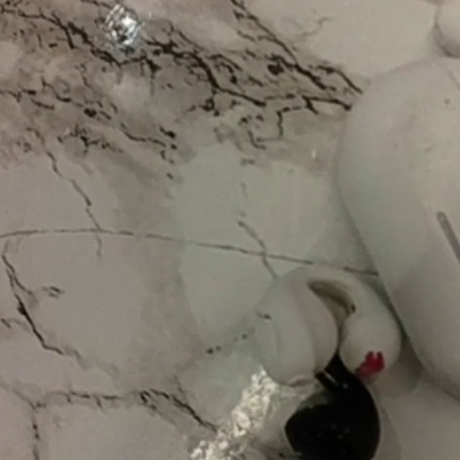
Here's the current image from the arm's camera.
Operator: From this photo, how wide is the small black rounded earbud?
Robot: 0.019 meters
Operator: Tell me the distance from the camera to the small black rounded earbud.
Robot: 0.103 meters
Operator: Tell me the distance from the viewpoint to the charging case.
Robot: 0.088 meters
